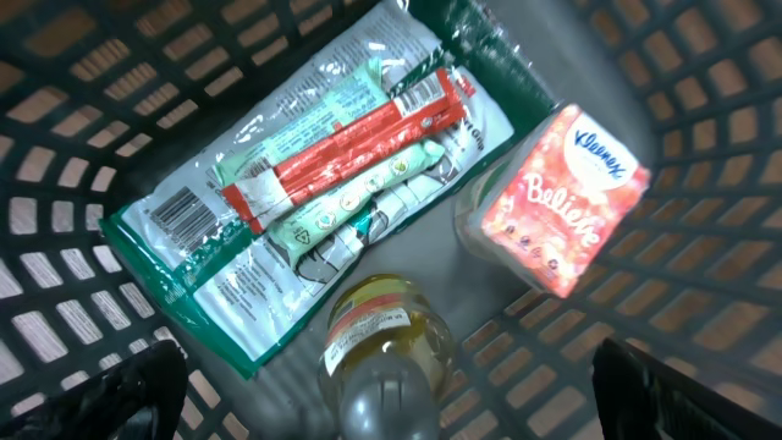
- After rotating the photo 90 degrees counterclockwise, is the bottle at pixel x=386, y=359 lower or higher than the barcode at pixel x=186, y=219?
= higher
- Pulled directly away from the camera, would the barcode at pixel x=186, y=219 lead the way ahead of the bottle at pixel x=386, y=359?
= yes
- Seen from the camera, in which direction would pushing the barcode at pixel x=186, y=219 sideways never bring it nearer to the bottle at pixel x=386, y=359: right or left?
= left
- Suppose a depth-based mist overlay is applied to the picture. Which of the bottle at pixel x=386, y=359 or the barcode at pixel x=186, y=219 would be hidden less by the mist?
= the bottle
